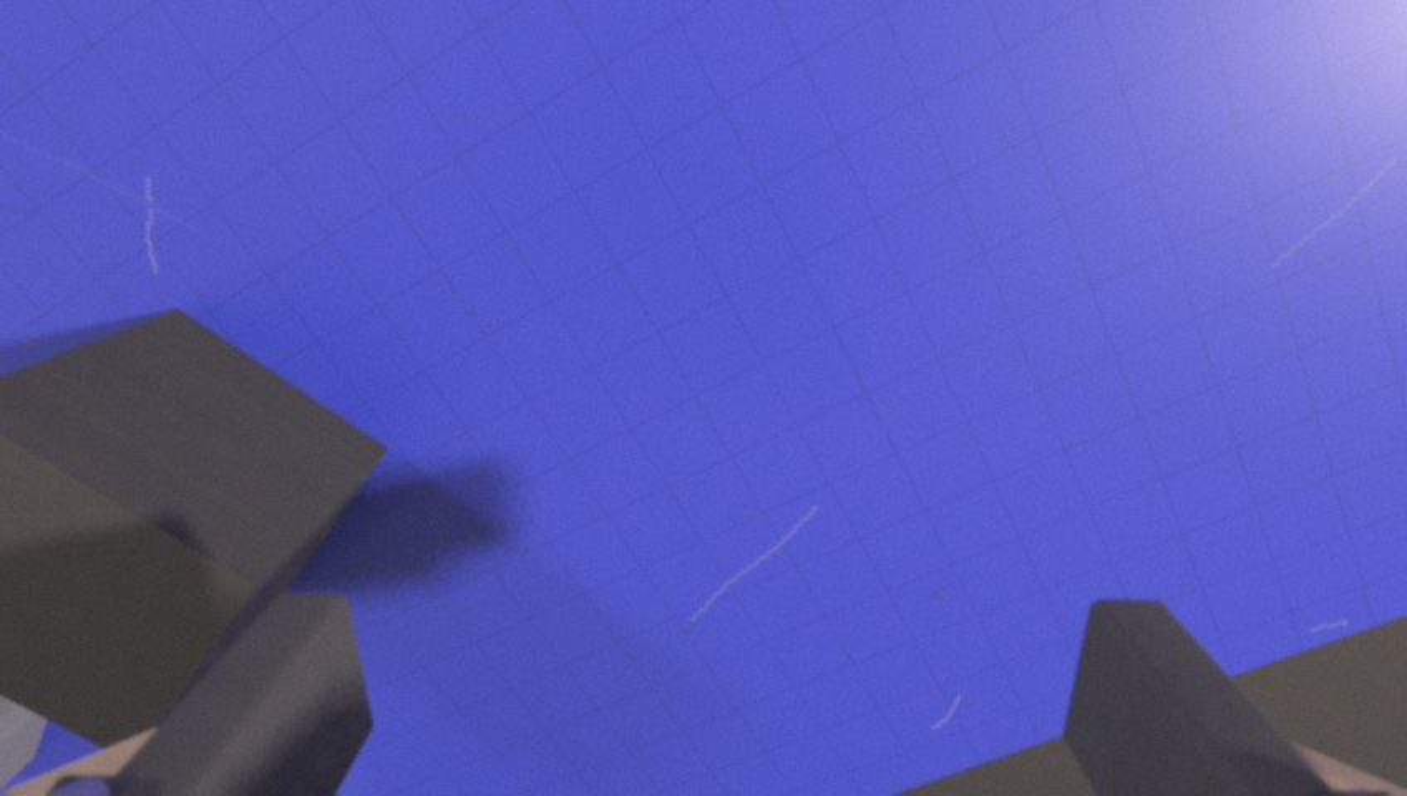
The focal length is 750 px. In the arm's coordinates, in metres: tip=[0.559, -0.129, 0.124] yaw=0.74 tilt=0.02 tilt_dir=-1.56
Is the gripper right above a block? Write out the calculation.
Block: pixel (153, 516)
Where the gripper would land: (722, 409)
Gap right in the image ≈ -0.084 m
Gap up in the image ≈ 0.001 m
Image right, in the arm's axes = (cos(yaw), sin(yaw)) = (cos(0.74), sin(0.74)) = (0.738, 0.674)
Image up, in the arm's axes = (-sin(yaw), cos(yaw)) = (-0.674, 0.738)
Move = gap right · image right + gap up · image up = -0.084 · (0.738, 0.674) + 0.001 · (-0.674, 0.738) = (-0.063, -0.056) m
Goal = tip + move = (0.559, -0.129) + (-0.063, -0.056) = (0.496, -0.185) m
Length of the move = √((-0.063)² + (-0.056)²) = 0.084 m
Lined up (within 0.02 m)? 0.084 ≥ 0.02, so no
